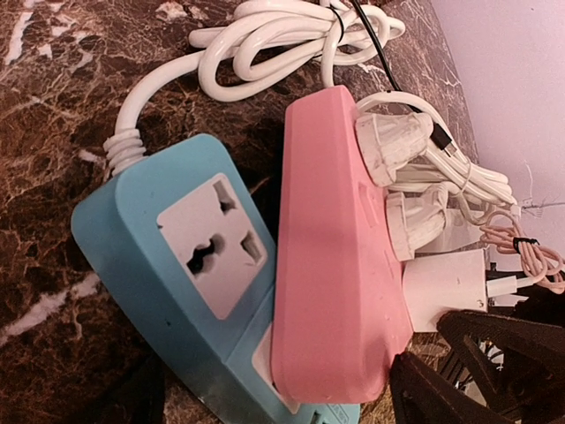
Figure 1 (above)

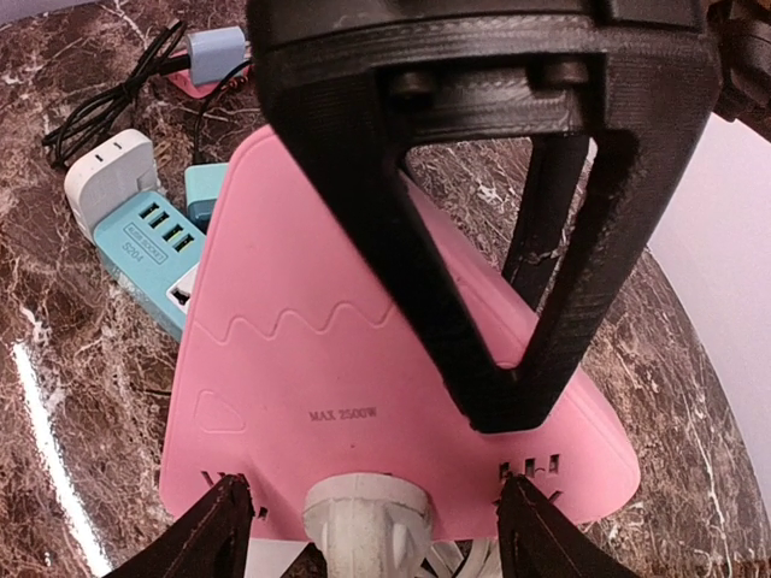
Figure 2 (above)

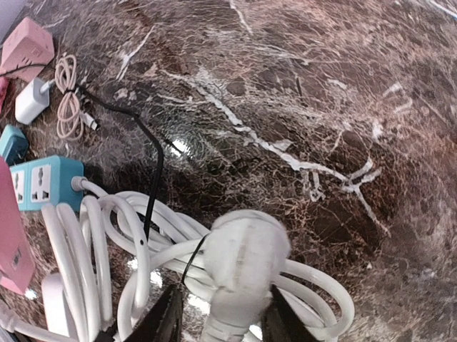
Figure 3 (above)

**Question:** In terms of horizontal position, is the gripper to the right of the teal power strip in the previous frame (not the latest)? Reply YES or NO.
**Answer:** YES.

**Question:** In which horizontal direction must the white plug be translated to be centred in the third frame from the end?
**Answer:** left

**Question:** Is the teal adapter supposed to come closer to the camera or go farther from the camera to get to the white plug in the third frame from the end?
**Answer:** farther

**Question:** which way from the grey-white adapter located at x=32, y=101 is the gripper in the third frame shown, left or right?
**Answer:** right

